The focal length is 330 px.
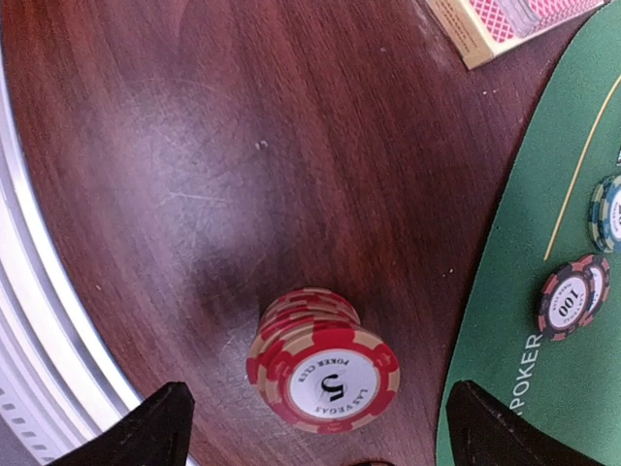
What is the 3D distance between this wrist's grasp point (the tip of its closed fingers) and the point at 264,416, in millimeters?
53

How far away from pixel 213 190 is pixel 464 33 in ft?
0.355

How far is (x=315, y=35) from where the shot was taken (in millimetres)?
105

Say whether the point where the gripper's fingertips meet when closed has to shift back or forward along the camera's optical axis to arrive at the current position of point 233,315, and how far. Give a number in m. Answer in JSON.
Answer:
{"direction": "forward", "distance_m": 0.028}

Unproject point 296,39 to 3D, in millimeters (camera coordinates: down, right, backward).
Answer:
(-69, -7, -105)

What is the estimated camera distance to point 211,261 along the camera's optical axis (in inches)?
4.59

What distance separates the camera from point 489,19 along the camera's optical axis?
0.088 m

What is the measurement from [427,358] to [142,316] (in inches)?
4.77

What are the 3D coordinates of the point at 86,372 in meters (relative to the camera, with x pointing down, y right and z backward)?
(0.067, -0.109, -0.121)

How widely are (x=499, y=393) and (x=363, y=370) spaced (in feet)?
0.346

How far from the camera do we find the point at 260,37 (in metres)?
0.104

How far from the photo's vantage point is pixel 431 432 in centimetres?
13.9

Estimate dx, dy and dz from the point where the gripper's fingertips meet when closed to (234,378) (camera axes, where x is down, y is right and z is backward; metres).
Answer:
(0.007, -0.035, -0.033)

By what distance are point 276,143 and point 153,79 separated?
5.4 centimetres

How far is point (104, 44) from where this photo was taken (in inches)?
3.88

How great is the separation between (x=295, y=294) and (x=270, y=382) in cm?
3.6

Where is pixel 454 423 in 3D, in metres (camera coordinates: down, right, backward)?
(0.060, 0.043, -0.084)

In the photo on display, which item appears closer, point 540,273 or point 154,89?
point 154,89

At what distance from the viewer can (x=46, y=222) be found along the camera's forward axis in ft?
0.357

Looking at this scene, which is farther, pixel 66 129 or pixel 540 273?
pixel 540 273

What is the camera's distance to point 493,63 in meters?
0.110

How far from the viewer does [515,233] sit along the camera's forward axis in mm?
121

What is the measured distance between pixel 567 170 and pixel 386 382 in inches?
4.79

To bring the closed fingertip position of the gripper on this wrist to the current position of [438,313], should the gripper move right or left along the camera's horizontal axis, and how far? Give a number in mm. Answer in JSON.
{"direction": "right", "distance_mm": 49}

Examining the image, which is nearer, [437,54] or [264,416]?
[437,54]
